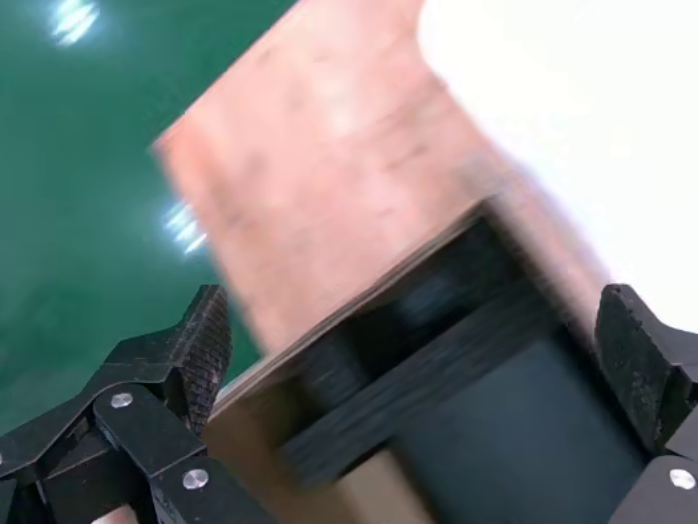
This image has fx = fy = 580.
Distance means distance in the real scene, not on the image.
Between the spot at pixel (330,456) and the spot at pixel (428,499), what's the distance? Use a full sentence.
=> The spot at pixel (330,456) and the spot at pixel (428,499) sit about 16.2 cm from each other.
How far is the spot at pixel (503,309) from the spot at pixel (382,353)? Use a full sentence.
=> The distance from the spot at pixel (503,309) to the spot at pixel (382,353) is 10.8 cm.
Tell me how far into the scene the spot at pixel (503,309) sits, measured from the camera. Use a full sentence.
=> The depth of the spot at pixel (503,309) is 37.4 cm.
Which is the far one, the spot at pixel (484,326) or the spot at pixel (434,459)? Use a full sentence.
=> Of the spot at pixel (484,326) and the spot at pixel (434,459), the more remote from the camera is the spot at pixel (434,459).
